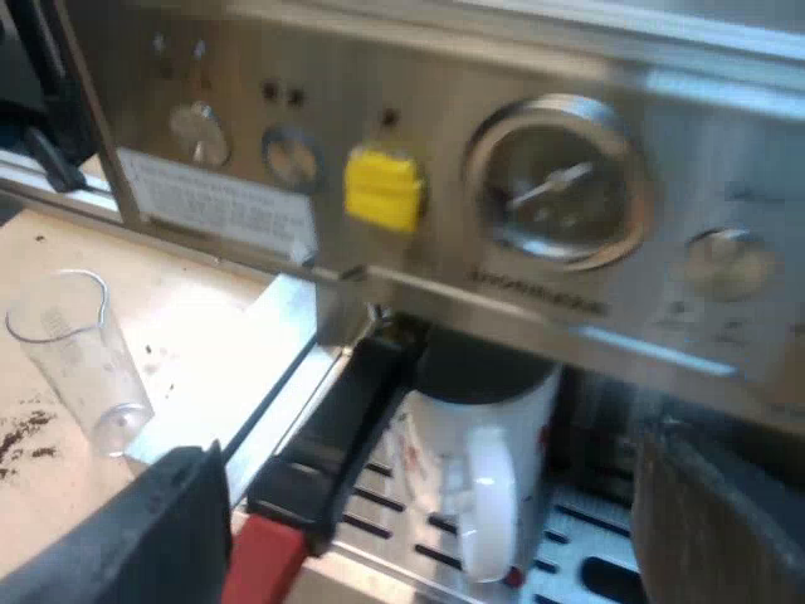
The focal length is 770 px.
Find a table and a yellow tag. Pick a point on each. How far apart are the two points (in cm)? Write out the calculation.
Table: at (189, 327), depth ≈ 55.1 cm
Yellow tag: at (383, 189), depth ≈ 20.1 cm
Gap in the image plane ≈ 15.8 cm
Depth gap = 55.1 - 20.1 = 35.0 cm
Total distance = √(gap in the image plane² + depth gap²) = √(15.8² + 35.0²) = 38.4 cm
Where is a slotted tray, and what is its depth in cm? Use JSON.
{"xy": [403, 522], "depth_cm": 38.2}
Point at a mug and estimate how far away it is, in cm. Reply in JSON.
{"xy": [503, 422], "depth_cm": 31.4}
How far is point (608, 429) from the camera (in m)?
0.406
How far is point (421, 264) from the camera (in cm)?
22.2
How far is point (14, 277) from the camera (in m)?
0.595
